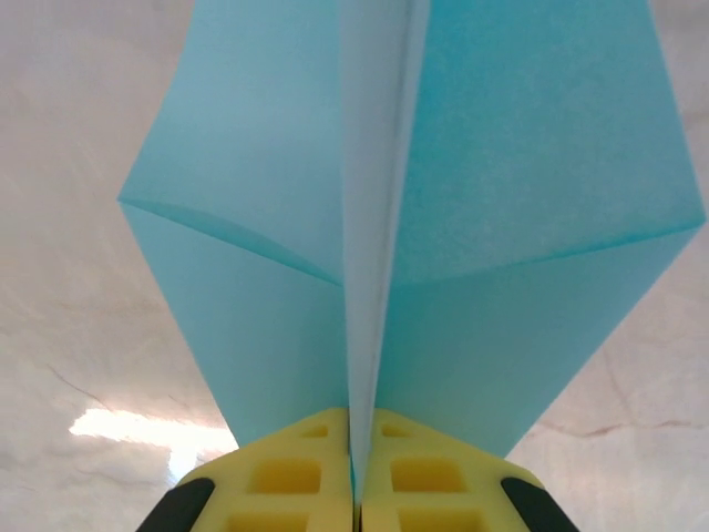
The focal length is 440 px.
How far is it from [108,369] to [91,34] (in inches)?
3.49

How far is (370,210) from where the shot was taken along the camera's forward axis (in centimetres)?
11.7

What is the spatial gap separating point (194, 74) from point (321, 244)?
0.178ft

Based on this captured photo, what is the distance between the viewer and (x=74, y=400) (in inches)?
4.75

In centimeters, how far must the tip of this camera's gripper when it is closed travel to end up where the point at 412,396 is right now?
2.2

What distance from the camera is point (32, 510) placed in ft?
0.404

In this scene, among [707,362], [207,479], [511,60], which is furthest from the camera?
[707,362]

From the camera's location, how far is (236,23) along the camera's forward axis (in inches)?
4.23

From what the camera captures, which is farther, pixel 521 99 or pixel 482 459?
pixel 521 99

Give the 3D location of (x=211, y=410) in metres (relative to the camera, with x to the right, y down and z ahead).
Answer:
(-0.040, 0.041, 0.124)

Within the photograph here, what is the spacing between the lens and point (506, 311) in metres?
0.110

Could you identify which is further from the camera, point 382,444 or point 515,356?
point 515,356

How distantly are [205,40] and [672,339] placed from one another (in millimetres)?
160

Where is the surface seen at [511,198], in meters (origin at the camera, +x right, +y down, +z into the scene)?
(0.041, -0.017, 0.109)

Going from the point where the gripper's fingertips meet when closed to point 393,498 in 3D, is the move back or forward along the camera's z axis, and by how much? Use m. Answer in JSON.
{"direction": "back", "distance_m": 0.035}

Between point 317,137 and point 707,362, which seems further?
point 707,362

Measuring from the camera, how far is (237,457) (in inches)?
2.69

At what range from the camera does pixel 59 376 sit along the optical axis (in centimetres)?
11.9

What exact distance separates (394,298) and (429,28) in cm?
6.5

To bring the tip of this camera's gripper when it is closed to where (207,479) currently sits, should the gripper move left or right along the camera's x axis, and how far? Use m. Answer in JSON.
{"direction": "left", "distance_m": 0.022}

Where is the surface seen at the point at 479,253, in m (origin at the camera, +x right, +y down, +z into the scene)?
(0.032, -0.004, 0.109)

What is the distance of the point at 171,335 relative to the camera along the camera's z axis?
121mm

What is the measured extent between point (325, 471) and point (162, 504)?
0.022 meters

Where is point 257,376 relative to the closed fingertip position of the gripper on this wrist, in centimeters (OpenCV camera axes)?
(-2.5, -0.7, 2.1)

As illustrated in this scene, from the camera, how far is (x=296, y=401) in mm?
113

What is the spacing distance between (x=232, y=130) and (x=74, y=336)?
0.233 ft

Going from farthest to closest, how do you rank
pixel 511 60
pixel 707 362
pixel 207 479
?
pixel 707 362 > pixel 511 60 > pixel 207 479
